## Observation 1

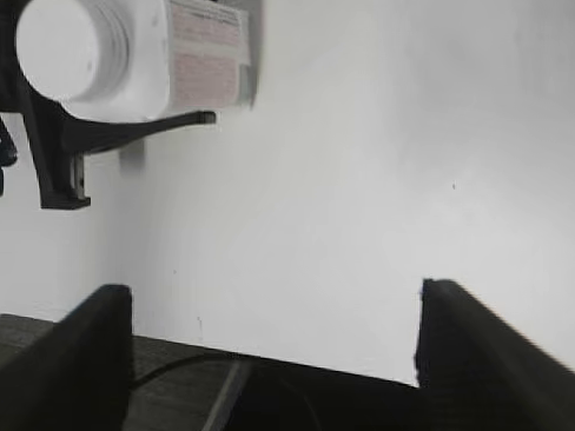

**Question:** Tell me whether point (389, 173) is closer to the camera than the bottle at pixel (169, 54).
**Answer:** no

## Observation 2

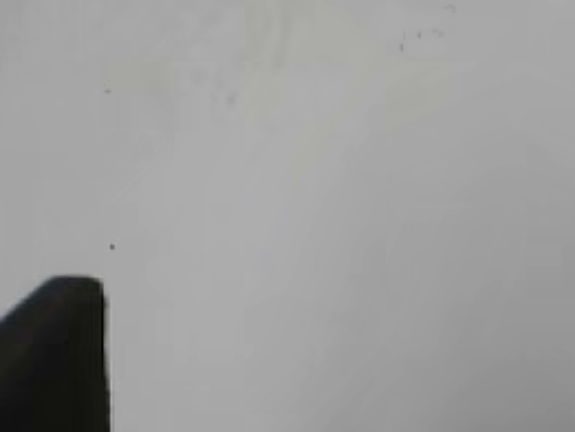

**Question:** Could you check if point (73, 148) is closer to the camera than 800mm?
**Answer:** yes

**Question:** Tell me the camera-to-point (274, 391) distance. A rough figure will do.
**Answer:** 372mm

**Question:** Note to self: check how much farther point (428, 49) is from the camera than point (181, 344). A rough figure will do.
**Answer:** 68mm

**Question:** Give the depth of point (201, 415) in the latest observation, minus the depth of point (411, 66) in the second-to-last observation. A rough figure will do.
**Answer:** 82mm

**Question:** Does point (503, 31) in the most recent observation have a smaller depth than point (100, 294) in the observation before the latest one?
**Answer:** no

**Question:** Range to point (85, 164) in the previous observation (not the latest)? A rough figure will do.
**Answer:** 387mm

